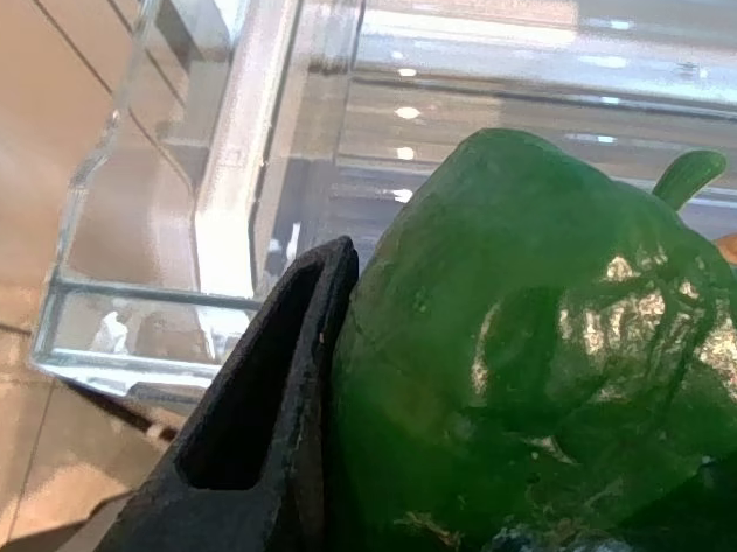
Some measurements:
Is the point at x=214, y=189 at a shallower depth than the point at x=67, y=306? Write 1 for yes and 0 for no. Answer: 0
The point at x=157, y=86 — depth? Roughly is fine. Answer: I'd estimate 34 cm.
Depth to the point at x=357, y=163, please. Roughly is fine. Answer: I'd estimate 43 cm.
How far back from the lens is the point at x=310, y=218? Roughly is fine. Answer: I'd say 40 cm.
